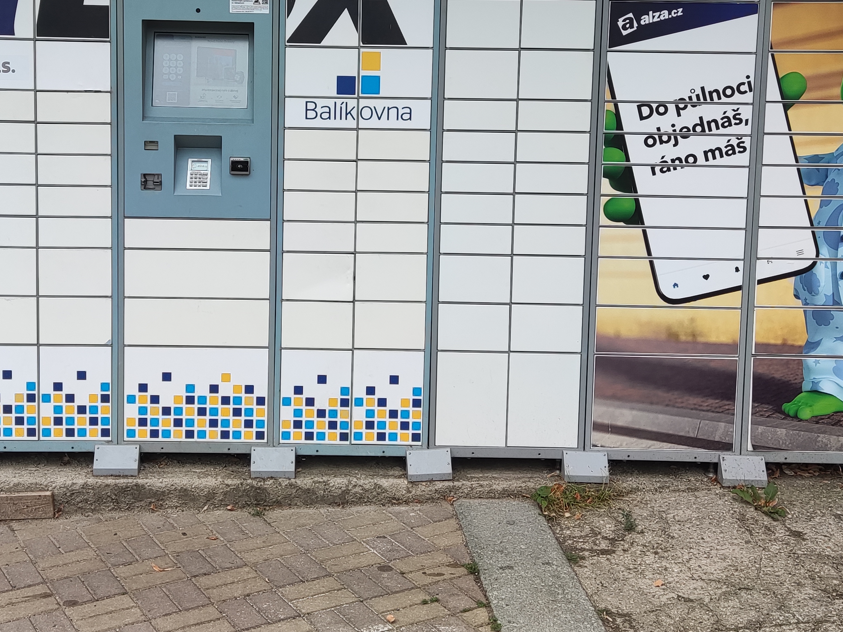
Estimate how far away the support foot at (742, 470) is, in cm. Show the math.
Endpoints: (718, 470), (766, 470)
Physical span ≈ 18.1 cm
Span in pixels = 766 − 718 = 48 px
Focal length ≈ 1180 px
Distance = focal length × physical span ÷ span in pixels = 1180 × 18.1 ÷ 48 = 445.0 cm
